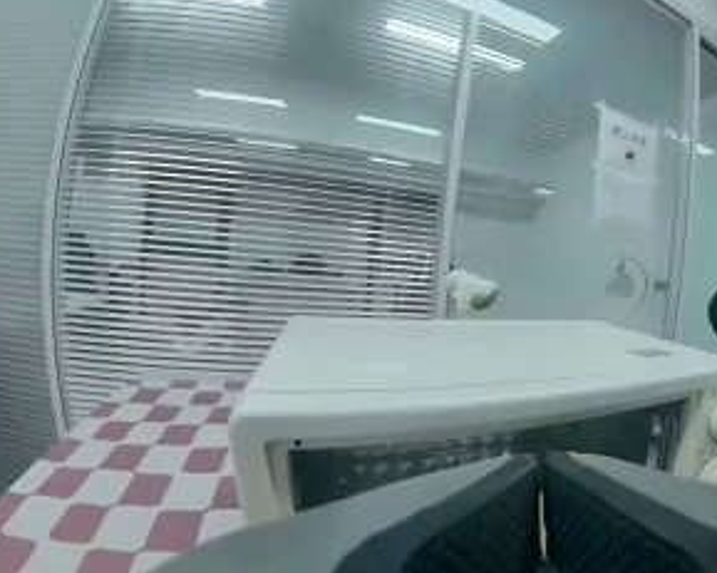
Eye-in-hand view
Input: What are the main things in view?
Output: microwave, checked tablecloth, glass partition, blinds, gripper
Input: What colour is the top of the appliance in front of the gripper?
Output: white
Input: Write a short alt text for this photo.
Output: A robot gripper faces a white microwave on a checked tabletop beside a glass partition with blinds.
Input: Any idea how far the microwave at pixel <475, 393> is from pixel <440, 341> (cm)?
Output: Close to 13.9 cm.
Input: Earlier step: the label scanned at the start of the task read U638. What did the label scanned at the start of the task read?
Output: U638
